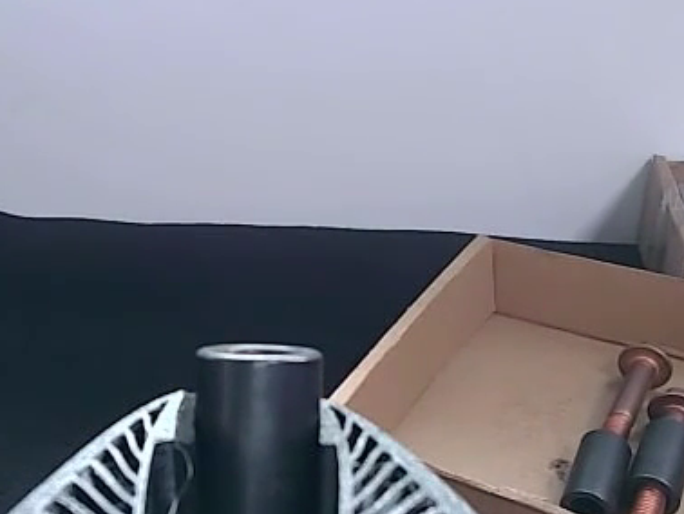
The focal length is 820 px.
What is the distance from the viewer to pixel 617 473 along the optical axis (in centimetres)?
27.7

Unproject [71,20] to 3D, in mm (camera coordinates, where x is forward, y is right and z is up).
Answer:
(448, -149, 130)

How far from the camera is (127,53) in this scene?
452 millimetres

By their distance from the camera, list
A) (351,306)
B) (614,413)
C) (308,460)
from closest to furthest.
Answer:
1. (308,460)
2. (614,413)
3. (351,306)

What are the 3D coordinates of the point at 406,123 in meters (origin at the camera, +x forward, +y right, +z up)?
(0.450, 0.034, 0.072)

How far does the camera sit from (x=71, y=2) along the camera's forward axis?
1.456 feet

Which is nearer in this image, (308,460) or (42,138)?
(308,460)

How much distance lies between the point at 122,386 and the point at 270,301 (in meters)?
0.092

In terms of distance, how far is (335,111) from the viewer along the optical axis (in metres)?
0.452

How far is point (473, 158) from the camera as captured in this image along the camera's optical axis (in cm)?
45.3

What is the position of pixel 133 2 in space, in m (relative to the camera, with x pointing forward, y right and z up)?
(0.439, -0.112, 0.136)

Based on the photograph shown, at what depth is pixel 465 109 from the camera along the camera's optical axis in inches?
17.39

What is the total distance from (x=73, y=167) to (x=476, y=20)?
0.248m

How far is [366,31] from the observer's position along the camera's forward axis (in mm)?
430

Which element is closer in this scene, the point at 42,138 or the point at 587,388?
the point at 587,388

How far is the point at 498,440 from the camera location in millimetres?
311

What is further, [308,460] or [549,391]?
[549,391]

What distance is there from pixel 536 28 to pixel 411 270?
13.4cm

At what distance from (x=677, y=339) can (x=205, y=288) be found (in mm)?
223

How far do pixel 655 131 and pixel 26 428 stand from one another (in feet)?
1.095

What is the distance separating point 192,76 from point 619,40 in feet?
0.720

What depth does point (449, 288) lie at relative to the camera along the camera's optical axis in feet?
1.118

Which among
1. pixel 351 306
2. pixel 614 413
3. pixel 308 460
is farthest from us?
pixel 351 306
